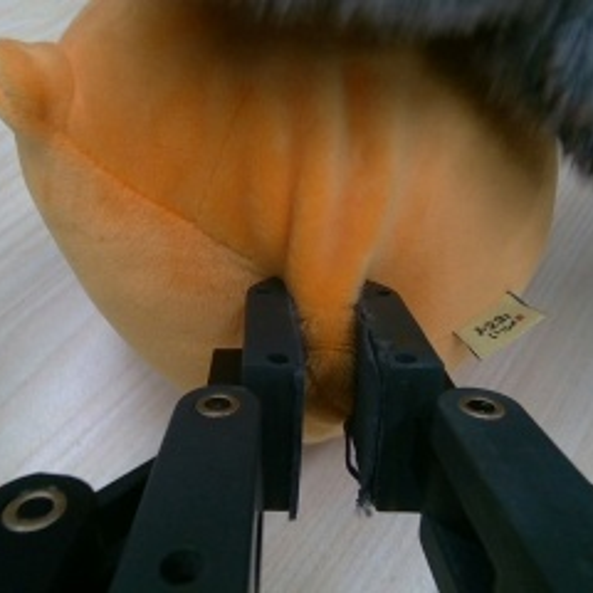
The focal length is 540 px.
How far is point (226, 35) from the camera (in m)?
0.109
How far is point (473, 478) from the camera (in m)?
0.059
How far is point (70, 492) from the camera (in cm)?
6.1
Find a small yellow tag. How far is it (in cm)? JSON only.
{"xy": [505, 322], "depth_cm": 11.7}
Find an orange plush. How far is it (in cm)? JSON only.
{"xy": [305, 117], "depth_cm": 10.4}
